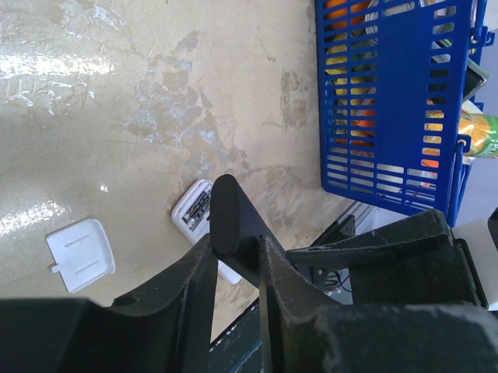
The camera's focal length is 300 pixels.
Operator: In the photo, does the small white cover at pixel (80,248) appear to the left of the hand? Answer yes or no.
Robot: yes
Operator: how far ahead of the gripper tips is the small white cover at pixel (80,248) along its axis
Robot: 3.6 cm.
